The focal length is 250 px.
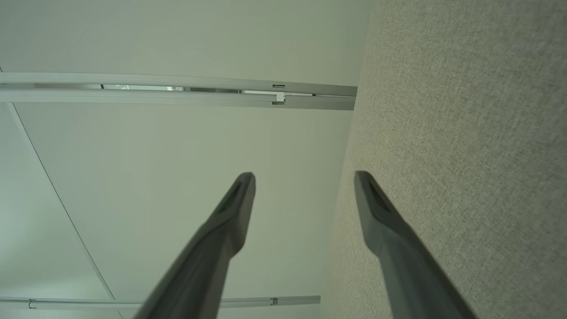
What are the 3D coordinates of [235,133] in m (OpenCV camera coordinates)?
(-0.120, -0.065, 0.644)

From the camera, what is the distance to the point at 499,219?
131 mm

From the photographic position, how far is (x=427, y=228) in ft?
0.618

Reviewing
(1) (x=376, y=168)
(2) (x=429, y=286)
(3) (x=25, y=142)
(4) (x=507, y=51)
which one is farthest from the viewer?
(3) (x=25, y=142)

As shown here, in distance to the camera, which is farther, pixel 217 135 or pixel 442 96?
pixel 217 135

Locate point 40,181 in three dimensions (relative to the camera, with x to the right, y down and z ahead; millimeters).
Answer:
(-666, 60, 699)

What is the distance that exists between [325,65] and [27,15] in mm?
615

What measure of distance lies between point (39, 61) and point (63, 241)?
582mm

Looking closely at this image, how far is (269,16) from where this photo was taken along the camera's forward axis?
1.672 ft

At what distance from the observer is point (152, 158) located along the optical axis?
65.3 centimetres

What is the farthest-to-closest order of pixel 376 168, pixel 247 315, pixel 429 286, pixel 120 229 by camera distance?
pixel 247 315
pixel 120 229
pixel 376 168
pixel 429 286

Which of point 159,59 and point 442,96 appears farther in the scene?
point 159,59

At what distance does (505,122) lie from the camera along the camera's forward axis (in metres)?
0.126

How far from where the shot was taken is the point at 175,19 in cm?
49.8

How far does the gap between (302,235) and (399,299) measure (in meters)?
0.848

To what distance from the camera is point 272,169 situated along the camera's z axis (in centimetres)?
72.1

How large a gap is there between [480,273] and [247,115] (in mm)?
557

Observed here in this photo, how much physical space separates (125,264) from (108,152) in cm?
43.1

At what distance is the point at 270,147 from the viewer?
2.269ft

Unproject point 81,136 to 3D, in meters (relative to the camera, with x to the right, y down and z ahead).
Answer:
(-0.486, -0.054, 0.619)

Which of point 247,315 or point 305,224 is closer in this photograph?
point 305,224

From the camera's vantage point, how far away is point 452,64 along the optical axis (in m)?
0.164
